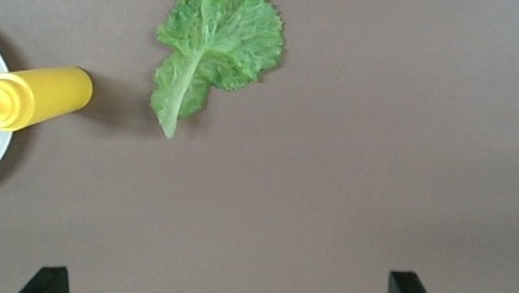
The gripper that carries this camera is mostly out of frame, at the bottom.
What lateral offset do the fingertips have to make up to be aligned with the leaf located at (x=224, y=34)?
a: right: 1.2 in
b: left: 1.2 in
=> b
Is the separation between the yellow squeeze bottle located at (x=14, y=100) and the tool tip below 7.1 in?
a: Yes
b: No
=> b
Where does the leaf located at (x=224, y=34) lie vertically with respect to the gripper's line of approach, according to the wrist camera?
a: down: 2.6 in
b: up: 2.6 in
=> b
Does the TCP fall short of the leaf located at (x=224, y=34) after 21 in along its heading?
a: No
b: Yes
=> a
